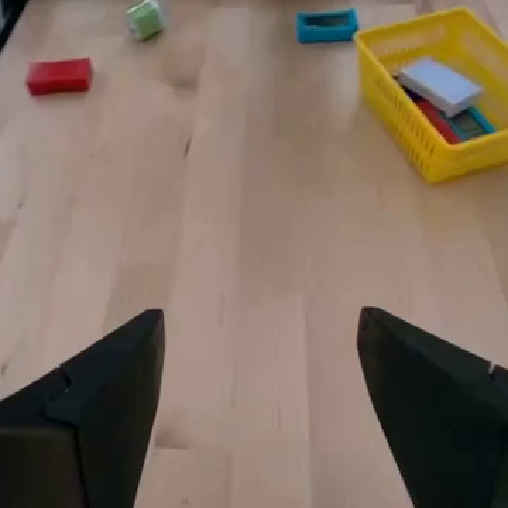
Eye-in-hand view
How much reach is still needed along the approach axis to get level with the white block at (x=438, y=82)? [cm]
32.7 cm
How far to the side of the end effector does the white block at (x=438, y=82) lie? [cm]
Right 17.4 cm
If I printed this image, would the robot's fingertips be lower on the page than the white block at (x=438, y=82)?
Yes
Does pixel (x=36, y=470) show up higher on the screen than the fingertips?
No
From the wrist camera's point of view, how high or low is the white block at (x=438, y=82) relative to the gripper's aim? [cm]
Up 5.5 cm
